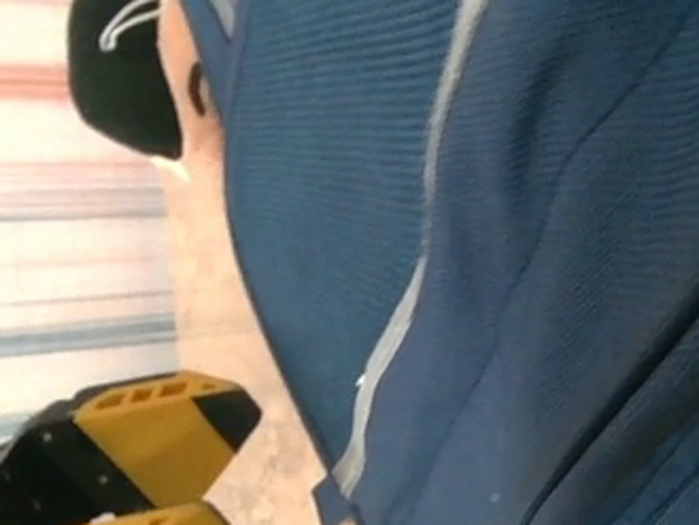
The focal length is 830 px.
Query: Find the depth of point (268, 407). Measure in cm.
Result: 51.4
Query: How far is point (181, 341) from me, looking through this camera? Measure in cm.
Result: 70.7
Query: What is the distance between the camera and point (120, 181)? Measure in cm.
Result: 76.2
Query: Estimate the distance between the camera and point (81, 343). Measure in cm.
Result: 75.3
Query: What's the depth to point (217, 217)? Measure in cm.
Result: 57.7
Query: In this picture, how far from the camera is point (247, 322)? Measure in cm.
Result: 53.8
Query: Kindly provide the distance between point (156, 262) and point (268, 407). Measure in cm.
Result: 30.2
Query: Say the depth of point (156, 262). Measure in cm.
Result: 77.5
